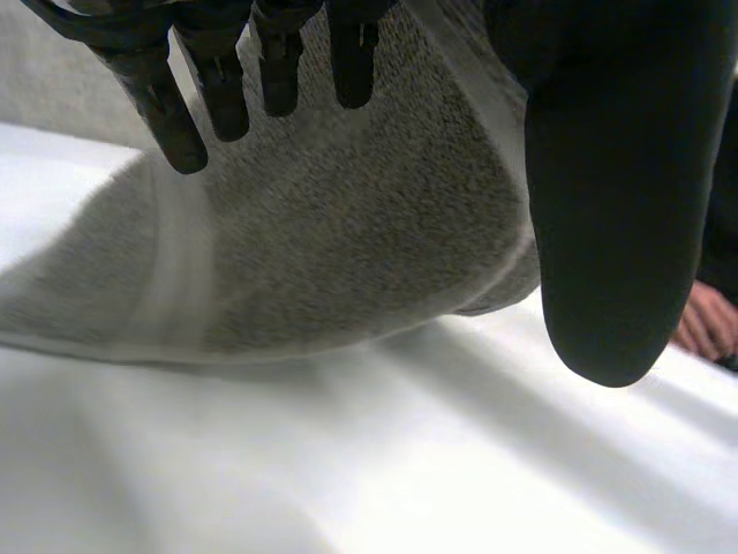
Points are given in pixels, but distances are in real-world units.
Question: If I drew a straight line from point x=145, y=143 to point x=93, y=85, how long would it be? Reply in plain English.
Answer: The distance from point x=145, y=143 to point x=93, y=85 is 9.4 cm.

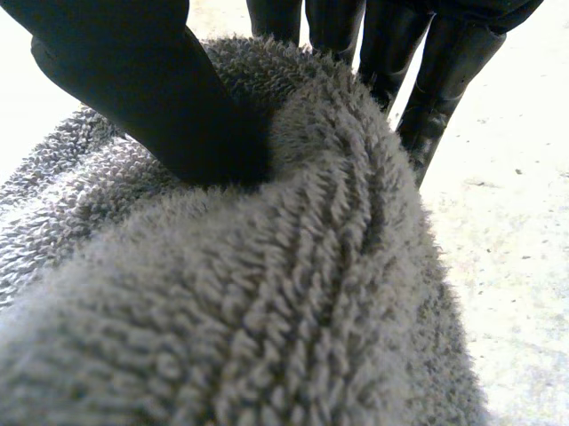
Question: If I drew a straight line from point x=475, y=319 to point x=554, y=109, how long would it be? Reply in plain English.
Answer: The distance from point x=475, y=319 to point x=554, y=109 is 40.0 cm.

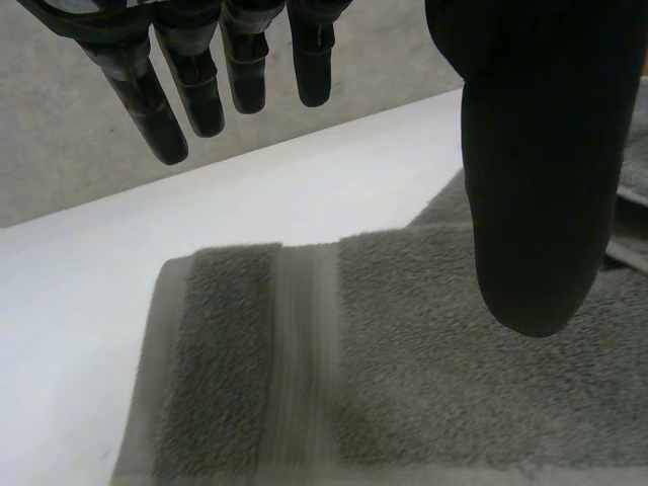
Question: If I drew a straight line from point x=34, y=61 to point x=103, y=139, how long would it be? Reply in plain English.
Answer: The distance from point x=34, y=61 to point x=103, y=139 is 13.3 cm.

